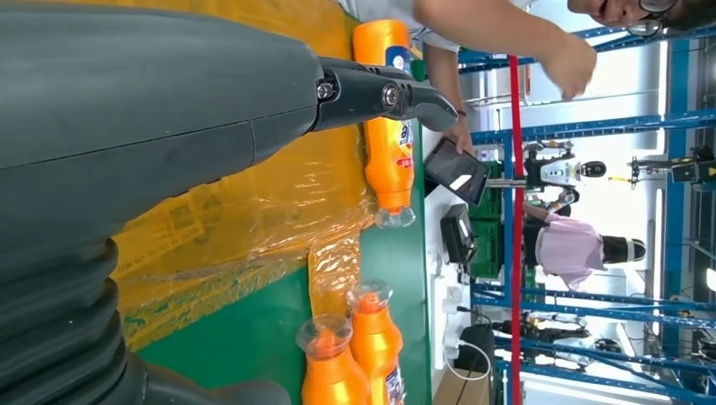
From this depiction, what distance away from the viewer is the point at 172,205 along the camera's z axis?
273 millimetres

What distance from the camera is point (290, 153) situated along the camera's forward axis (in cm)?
40.1
